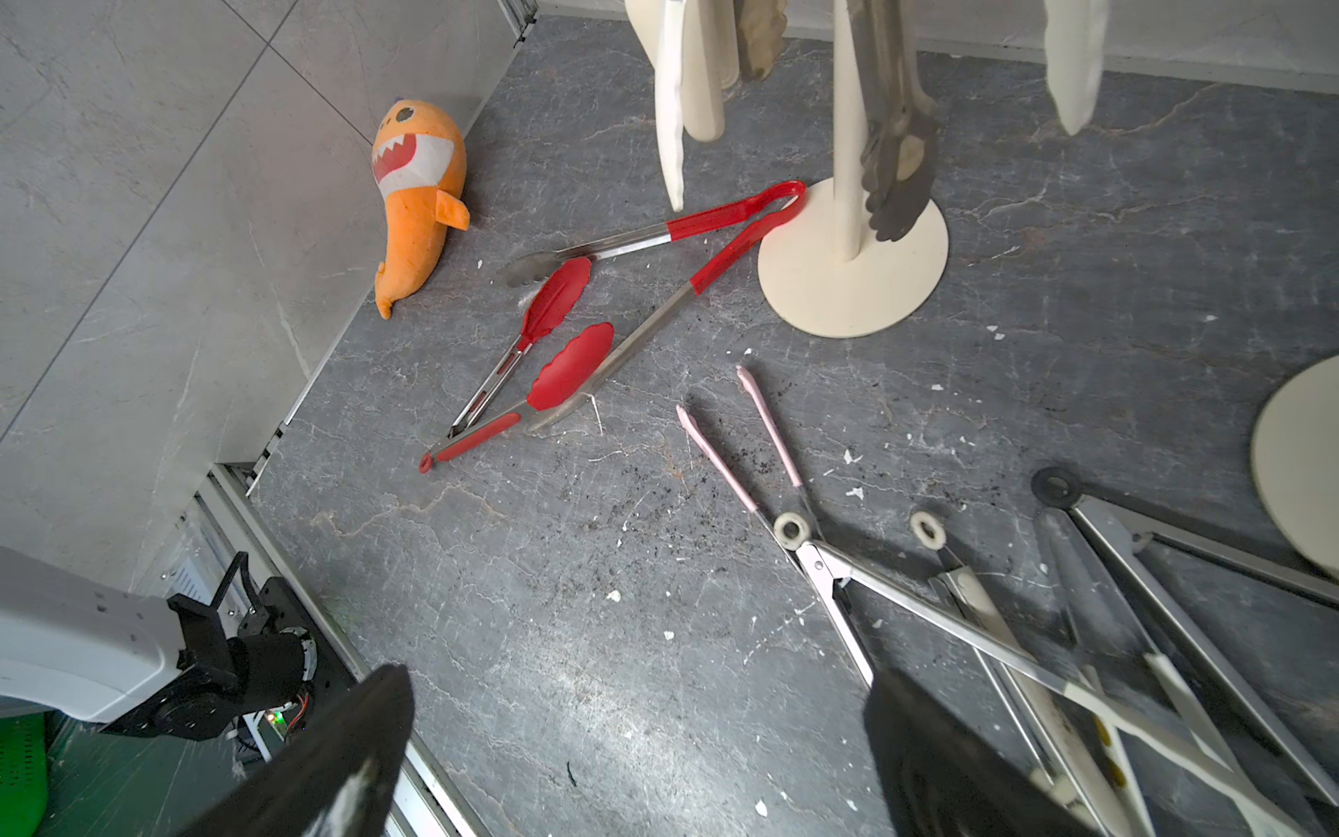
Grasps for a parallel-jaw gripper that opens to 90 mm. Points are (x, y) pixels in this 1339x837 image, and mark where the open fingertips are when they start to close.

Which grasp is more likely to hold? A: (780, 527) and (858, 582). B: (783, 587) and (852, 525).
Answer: B

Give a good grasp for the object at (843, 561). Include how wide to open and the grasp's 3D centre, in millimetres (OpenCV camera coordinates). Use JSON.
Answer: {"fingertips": [[788, 579], [847, 531]], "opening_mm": 51, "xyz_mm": [118, 87, 321]}

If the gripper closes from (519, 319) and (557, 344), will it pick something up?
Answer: Yes

